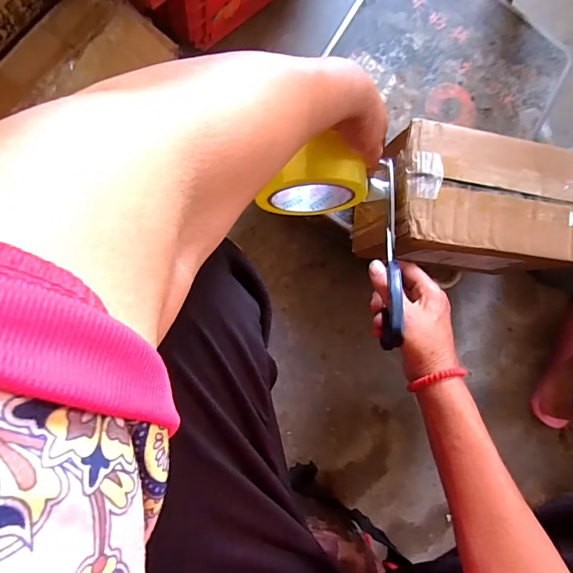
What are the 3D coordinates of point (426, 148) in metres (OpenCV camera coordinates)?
(0.135, -0.133, 0.384)

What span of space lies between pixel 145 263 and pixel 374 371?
1.831ft

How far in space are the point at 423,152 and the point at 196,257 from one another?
0.308m

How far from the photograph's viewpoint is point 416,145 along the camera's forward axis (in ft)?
1.253

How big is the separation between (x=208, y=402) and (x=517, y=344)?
621 millimetres

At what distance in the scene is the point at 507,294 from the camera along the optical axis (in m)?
0.660

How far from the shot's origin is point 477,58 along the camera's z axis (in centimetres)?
55.9

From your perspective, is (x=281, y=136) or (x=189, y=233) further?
(x=281, y=136)

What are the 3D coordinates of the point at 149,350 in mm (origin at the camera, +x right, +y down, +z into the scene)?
(-29, 14, 85)

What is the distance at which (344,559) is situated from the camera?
0.417 meters

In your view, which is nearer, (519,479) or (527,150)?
(527,150)

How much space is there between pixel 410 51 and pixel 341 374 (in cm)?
46.7

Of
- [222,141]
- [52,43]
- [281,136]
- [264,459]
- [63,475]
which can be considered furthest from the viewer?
[52,43]

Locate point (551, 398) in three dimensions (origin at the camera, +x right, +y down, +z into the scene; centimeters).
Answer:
(42.3, 17.9, 63.5)

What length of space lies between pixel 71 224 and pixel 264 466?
0.629 ft

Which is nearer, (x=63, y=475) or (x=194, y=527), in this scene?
(x=63, y=475)

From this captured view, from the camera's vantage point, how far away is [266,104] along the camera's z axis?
0.153 m

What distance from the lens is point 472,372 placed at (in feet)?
2.082

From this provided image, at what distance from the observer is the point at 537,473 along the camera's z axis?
642 millimetres

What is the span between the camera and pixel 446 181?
1.279ft

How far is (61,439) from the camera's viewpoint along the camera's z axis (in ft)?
0.218

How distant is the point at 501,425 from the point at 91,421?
28.04 inches

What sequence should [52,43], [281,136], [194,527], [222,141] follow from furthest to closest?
[52,43] → [194,527] → [281,136] → [222,141]
